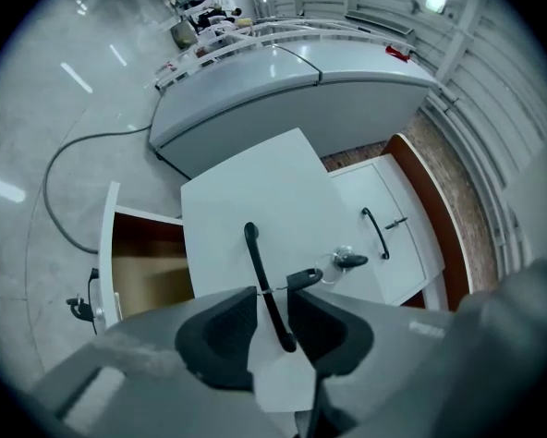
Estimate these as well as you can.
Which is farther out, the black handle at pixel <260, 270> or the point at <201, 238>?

The point at <201, 238>.

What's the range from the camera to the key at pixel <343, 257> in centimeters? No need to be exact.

11 cm.

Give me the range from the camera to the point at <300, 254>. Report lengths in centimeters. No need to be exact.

12 cm.

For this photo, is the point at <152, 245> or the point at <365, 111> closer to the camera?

The point at <152, 245>.

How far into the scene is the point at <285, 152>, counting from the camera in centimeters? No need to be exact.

14 cm.

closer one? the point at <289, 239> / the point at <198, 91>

The point at <289, 239>.

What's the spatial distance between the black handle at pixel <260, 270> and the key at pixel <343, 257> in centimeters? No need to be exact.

7 cm.

